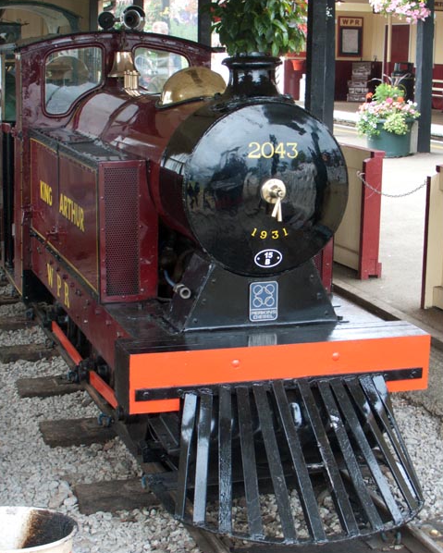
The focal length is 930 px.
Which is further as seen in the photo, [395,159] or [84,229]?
[395,159]

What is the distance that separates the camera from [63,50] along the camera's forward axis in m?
6.20

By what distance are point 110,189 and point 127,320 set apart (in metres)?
0.65

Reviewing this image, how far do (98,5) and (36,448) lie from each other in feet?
36.3

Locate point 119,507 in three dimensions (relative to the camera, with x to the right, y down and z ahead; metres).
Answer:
(-0.46, 1.05, 4.23)

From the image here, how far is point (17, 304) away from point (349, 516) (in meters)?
4.78

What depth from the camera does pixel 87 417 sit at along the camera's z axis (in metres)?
5.35

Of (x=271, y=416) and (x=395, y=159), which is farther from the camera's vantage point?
(x=395, y=159)

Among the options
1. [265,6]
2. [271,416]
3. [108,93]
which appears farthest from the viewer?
[265,6]

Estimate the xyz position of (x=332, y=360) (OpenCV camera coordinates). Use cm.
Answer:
(47, 36, 395)

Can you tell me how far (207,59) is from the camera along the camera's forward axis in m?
6.49

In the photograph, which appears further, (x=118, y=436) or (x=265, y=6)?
(x=265, y=6)

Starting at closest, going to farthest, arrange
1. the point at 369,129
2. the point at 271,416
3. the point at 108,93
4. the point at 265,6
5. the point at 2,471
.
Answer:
the point at 271,416
the point at 2,471
the point at 108,93
the point at 265,6
the point at 369,129

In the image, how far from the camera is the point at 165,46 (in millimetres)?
6311

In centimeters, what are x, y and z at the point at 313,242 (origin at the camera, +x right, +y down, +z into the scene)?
(41, -15, 416)

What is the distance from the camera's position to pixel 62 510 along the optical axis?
13.8ft

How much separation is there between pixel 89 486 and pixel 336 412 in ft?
4.27

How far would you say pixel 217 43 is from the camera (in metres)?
12.8

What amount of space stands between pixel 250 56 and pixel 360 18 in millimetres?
8802

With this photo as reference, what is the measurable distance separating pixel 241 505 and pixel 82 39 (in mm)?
3319

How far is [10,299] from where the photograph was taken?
25.6 feet

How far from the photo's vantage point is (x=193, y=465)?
12.9ft

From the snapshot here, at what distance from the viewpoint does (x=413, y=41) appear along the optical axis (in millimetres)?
14623
